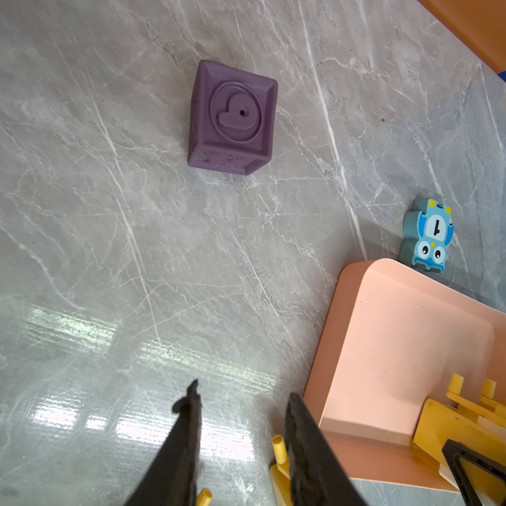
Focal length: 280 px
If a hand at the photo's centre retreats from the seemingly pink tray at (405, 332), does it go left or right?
left
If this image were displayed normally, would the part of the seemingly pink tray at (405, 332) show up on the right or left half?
right
